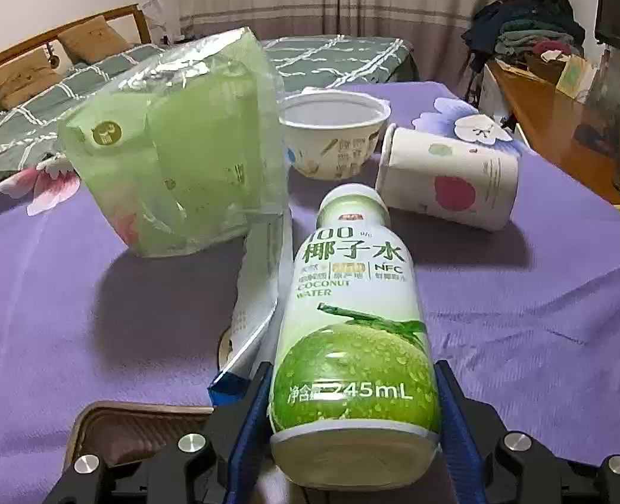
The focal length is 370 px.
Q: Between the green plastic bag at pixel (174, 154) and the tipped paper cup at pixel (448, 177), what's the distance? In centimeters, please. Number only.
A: 15.9
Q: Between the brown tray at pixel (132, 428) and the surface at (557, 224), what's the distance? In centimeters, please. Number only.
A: 29.9
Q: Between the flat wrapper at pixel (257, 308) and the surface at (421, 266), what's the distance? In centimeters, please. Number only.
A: 10.2
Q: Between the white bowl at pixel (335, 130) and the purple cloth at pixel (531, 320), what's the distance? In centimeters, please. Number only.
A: 17.7
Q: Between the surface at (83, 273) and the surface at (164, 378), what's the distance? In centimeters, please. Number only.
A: 11.8
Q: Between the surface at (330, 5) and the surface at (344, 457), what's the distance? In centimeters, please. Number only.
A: 322.7
